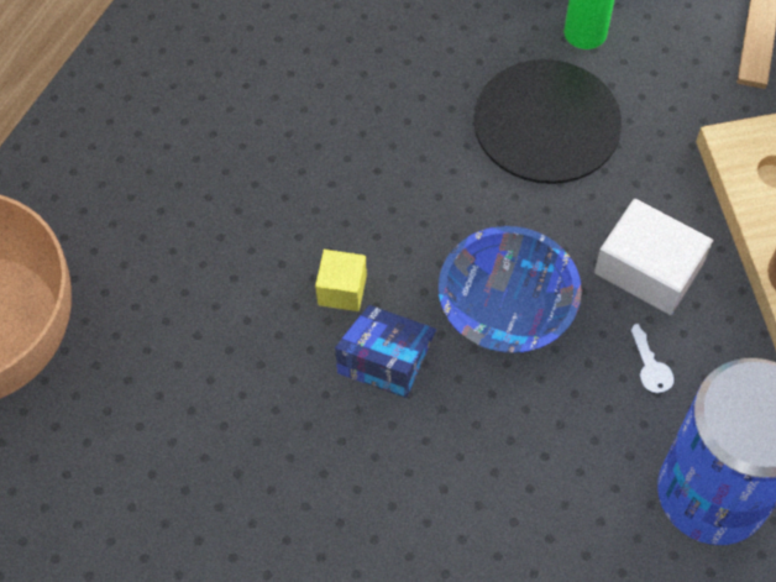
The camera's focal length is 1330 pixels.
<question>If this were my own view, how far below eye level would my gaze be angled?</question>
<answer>62°</answer>
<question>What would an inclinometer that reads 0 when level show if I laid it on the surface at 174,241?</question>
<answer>0°</answer>
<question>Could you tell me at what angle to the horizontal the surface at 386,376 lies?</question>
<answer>90°</answer>
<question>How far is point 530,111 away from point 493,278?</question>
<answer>133 millimetres</answer>
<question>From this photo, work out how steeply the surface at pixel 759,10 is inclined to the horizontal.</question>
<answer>0°</answer>
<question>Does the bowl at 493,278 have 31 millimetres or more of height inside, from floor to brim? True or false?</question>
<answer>false</answer>
